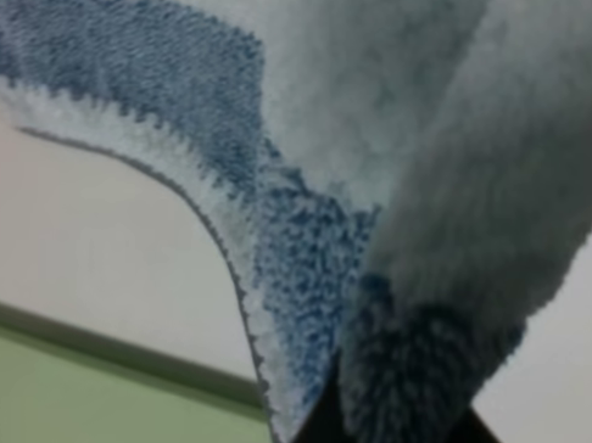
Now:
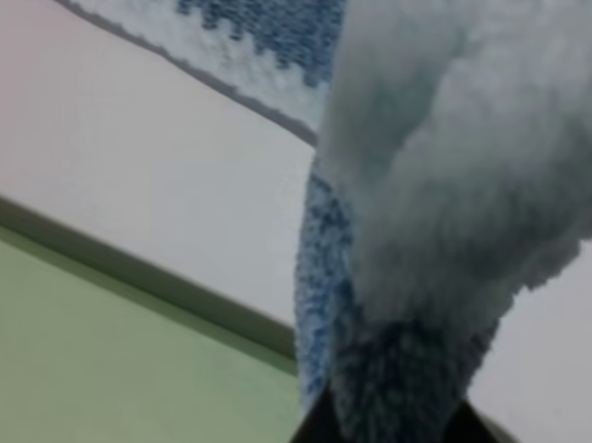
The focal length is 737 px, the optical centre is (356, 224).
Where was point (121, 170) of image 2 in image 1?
[105, 252]
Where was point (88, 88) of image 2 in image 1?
[70, 191]
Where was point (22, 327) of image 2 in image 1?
[53, 395]
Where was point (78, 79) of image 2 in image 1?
[62, 185]
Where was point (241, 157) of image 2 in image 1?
[190, 227]
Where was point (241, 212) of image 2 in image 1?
[199, 270]
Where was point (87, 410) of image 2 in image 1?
out of view
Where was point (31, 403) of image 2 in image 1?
out of view
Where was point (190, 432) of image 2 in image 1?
out of view
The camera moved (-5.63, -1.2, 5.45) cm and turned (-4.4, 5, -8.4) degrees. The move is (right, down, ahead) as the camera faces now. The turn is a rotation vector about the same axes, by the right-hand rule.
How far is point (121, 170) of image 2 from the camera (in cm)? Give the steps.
Same point in image 1: (105, 252)
Lens distortion: small
Without the rotation = (105, 252) rotated by (4.4, -5, 8.4) degrees = (33, 152)
Disparity in x = 33 − 121 = -88 px
Pixels from centre = 33 − 356 = -323 px
Depth = (focal length × move right − pixels from centre × move ahead) ÷ disparity = (737 × (-5.63) − (-323) × 5.45) ÷ (-88) = (-4149.31 − (-1760.35)) ÷ (-88) = -2388.96 ÷ (-88) = 27.1 cm
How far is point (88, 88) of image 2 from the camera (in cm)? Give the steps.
Same point in image 1: (70, 191)
Lens distortion: small
Without the rotation = (70, 191) rotated by (4.4, -5, 8.4) degrees = (3, 83)
Disparity in x = 3 − 88 = -85 px
Pixels from centre = 3 − 356 = -353 px
Depth = (focal length × move right − pixels from centre × move ahead) ÷ disparity = (737 × (-5.63) − (-353) × 5.45) ÷ (-85) = (-4149.31 − (-1923.85)) ÷ (-85) = -2225.46 ÷ (-85) = 26.2 cm
